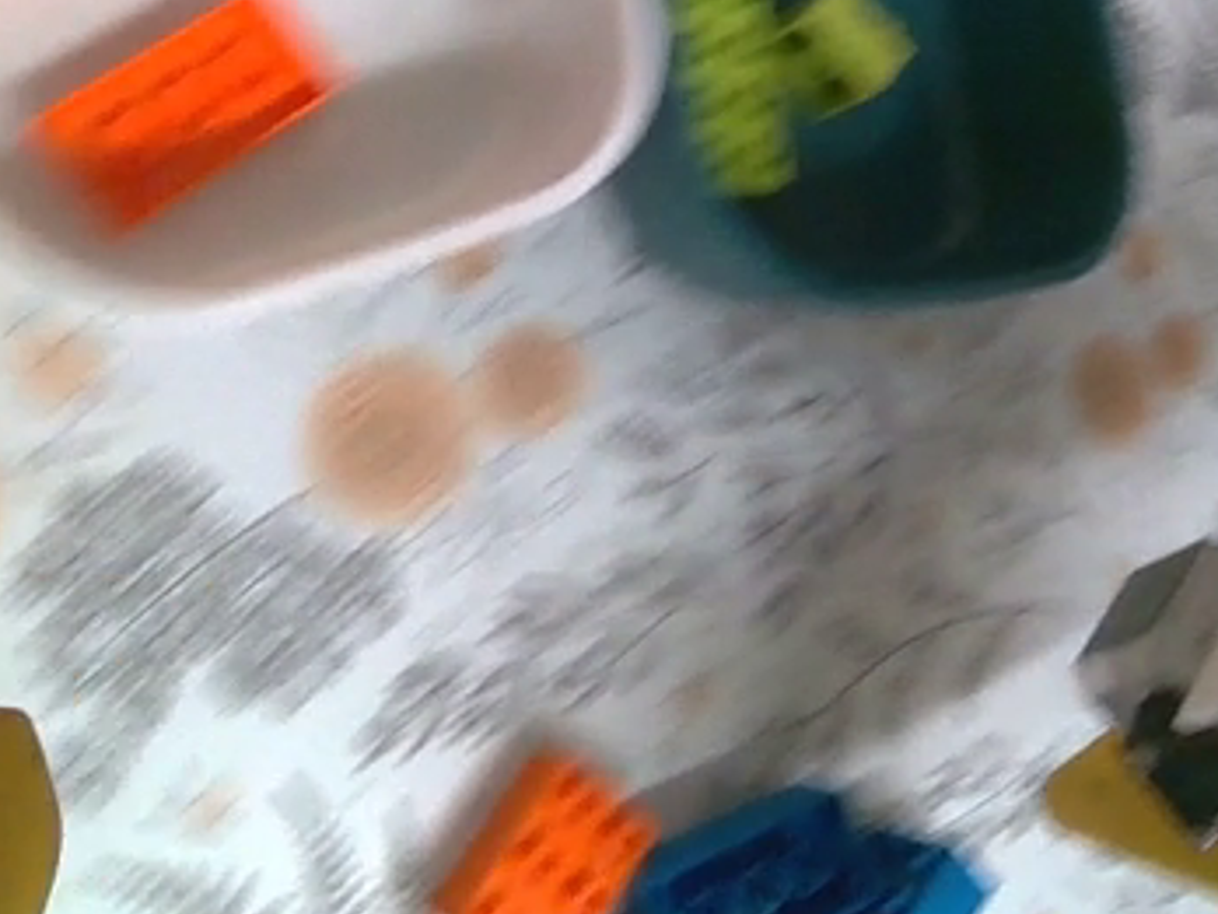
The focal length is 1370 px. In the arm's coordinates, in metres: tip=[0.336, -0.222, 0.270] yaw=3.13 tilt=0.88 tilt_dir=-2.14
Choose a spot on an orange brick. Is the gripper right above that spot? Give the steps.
Orange brick: pixel (561, 845)
Spot straight below the gripper: (115, 674)
Gap right in the picture: about 0.101 m
Gap up in the picture: about -0.042 m
Picture right, in the arm's axes = (cos(yaw), sin(yaw)) = (cos(3.13), sin(3.13)) = (-1.000, 0.012)
Picture up, in the arm's axes = (-sin(yaw), cos(yaw)) = (-0.012, -1.000)
Move = gap right * picture right + gap up * picture up = 0.101 * (-1.000, 0.012) + (-0.042) * (-0.012, -1.000) = (-0.100, 0.043) m
Target = tip + move = (0.336, -0.222) + (-0.100, 0.043) = (0.236, -0.179) m
Length of the move = sqrt((-0.100)^2 + 0.043^2) = 0.109 m
Lined up (within 0.02 m)? 0.109 >= 0.02, so no
